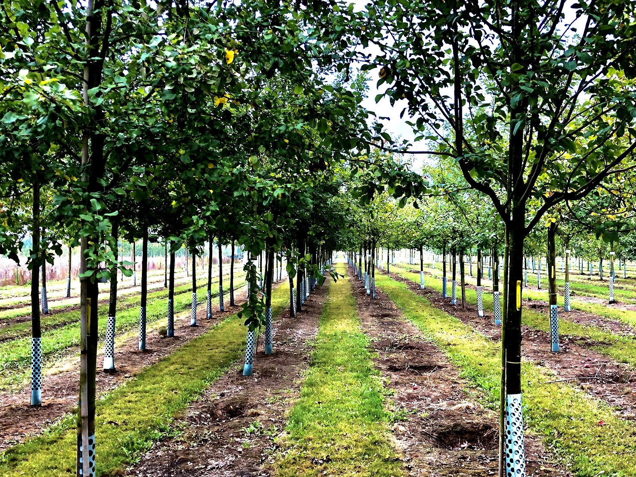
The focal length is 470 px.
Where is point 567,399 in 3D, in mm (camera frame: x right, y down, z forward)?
(4891, 3150, 8679)

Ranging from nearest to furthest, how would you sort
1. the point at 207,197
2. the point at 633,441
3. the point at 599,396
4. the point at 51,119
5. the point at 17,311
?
the point at 51,119
the point at 207,197
the point at 633,441
the point at 599,396
the point at 17,311

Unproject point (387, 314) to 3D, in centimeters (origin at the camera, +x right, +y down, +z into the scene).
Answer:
(332, 362, 2174)

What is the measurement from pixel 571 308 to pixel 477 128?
64.7 ft

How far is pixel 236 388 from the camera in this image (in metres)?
10.6

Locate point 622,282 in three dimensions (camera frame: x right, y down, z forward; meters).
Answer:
(26.79, 3.84, 38.89)

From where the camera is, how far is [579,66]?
425cm

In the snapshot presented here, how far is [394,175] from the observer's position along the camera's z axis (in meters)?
4.58

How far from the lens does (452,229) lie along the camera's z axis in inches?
796

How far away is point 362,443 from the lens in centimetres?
713

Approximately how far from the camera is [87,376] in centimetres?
411

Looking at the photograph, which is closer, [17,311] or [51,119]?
[51,119]

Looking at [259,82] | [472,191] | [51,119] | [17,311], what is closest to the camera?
[51,119]

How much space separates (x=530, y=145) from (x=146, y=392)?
8.88m

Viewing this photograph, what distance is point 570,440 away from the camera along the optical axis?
22.4 feet

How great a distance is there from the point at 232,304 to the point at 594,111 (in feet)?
73.8

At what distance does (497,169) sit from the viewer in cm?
530

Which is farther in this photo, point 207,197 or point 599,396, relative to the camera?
point 599,396

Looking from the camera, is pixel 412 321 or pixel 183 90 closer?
pixel 183 90

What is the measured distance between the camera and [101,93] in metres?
3.35

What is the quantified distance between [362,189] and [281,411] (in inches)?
229

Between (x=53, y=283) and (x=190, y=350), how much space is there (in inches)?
1423

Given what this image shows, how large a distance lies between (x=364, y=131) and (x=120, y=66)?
208cm
